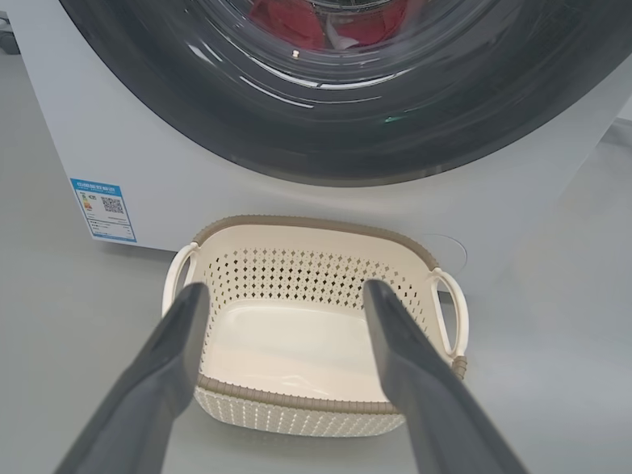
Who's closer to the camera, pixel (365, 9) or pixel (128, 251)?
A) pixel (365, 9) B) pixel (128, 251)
A
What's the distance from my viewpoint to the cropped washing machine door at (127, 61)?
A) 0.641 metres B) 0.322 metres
B
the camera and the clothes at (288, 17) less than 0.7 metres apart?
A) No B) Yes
B
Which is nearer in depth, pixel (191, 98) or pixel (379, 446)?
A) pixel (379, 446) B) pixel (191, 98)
B
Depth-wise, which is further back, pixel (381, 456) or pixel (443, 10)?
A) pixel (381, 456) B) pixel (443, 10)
A
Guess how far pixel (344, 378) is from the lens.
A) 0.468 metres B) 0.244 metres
A
